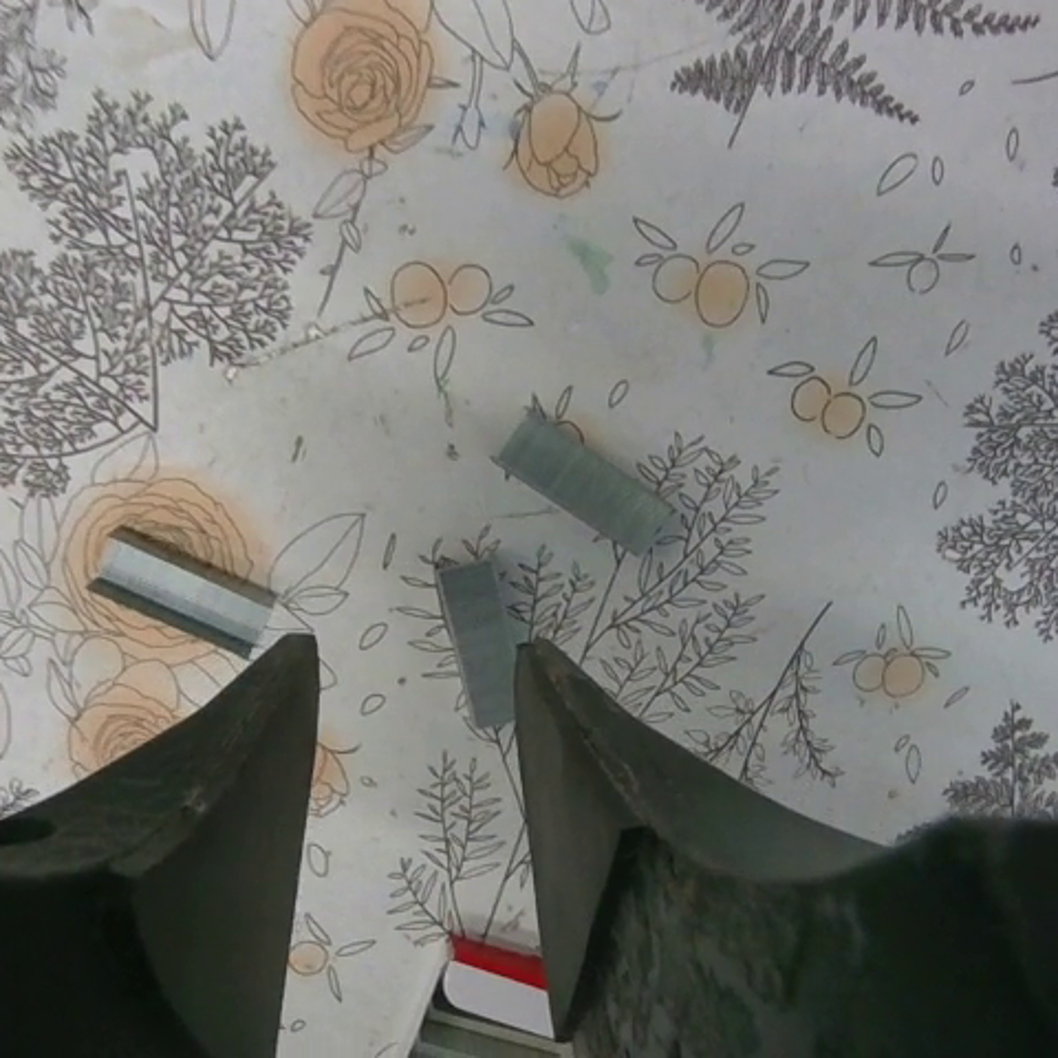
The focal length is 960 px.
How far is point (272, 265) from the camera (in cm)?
18.6
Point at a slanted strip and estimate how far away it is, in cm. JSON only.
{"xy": [153, 578], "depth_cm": 19.2}
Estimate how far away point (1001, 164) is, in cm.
18.7
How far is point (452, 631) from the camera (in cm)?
20.0
